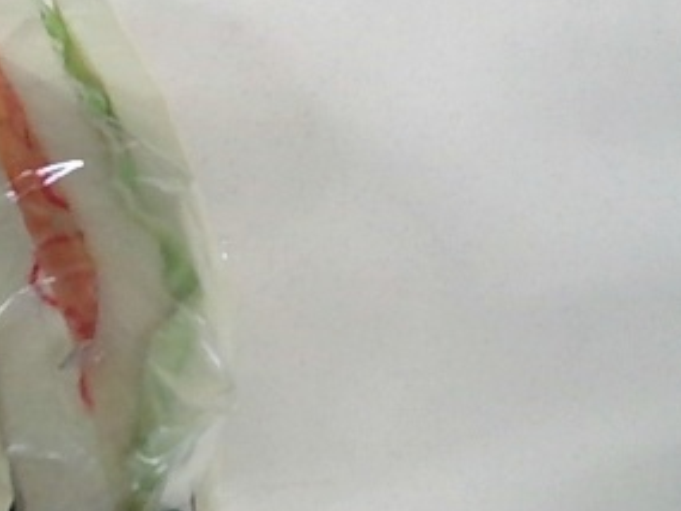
distance camera the sandwich located at (63, 275)
[mm] A rough figure will do. Say it as you would aloud. Write "n/a" for anything that's not in the picture.

one hundred thirty-four millimetres

How much distance separates the camera from the point at (378, 452)? [mm] A rough figure will do. Say it as you would aloud.

two hundred eighty-seven millimetres

Work out how far the point at (127, 325) is from the camera's viewpoint. [mm] A rough figure will do. Say it as you would aloud.

one hundred thirty-five millimetres

